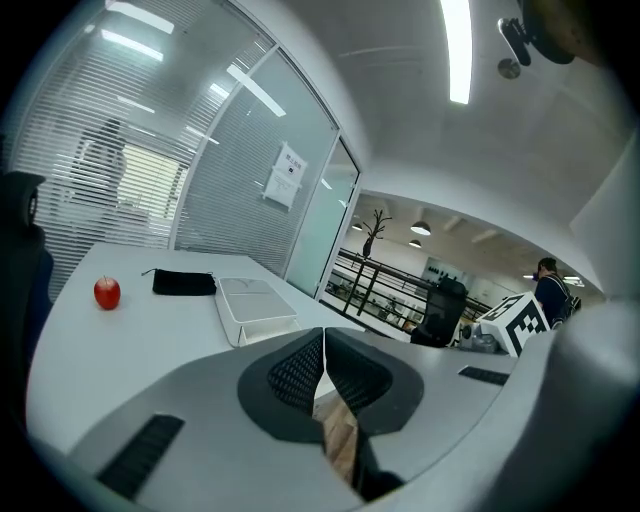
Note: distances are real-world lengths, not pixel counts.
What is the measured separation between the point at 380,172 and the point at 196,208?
8.295ft

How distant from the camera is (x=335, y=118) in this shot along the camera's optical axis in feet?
4.107

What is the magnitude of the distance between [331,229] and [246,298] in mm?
1846

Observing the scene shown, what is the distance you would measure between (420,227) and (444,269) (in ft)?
6.060

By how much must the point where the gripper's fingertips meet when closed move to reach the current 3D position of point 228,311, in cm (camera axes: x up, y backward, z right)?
(-9.0, -23.0, -24.7)

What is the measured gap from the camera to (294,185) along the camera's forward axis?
1.241m

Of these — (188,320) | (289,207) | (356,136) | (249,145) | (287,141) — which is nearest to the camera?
(188,320)

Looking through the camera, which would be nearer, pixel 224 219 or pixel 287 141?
pixel 224 219

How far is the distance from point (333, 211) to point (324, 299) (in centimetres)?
137.9

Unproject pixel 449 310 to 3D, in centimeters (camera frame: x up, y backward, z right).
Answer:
(-56.7, -123.2, 132.4)

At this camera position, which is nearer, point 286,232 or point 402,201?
point 286,232

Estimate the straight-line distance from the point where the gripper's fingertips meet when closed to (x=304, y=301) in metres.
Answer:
0.652

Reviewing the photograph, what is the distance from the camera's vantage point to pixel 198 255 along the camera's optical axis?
2.434ft

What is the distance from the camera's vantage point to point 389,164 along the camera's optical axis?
2.156m

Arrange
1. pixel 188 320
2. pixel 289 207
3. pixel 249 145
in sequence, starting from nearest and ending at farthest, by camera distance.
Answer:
1. pixel 188 320
2. pixel 249 145
3. pixel 289 207

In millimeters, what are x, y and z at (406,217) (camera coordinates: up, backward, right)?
(1147, -4096, 2548)

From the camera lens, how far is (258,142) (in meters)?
0.839

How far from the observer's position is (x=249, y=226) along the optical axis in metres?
1.049

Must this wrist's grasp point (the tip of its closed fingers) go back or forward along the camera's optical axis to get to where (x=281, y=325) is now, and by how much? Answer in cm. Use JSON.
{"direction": "forward", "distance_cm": 30.6}

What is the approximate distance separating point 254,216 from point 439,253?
482.6cm

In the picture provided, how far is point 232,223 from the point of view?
93.1 cm

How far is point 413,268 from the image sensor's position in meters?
4.061

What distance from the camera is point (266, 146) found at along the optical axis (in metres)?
0.897

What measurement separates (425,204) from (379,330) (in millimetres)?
1945

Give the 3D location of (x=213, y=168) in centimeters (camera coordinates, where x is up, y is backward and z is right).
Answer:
(50.9, -69.6, -62.7)

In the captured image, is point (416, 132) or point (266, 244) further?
point (416, 132)

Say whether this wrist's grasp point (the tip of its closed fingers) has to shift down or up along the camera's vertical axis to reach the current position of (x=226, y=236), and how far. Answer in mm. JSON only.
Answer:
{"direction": "up", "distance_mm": 185}
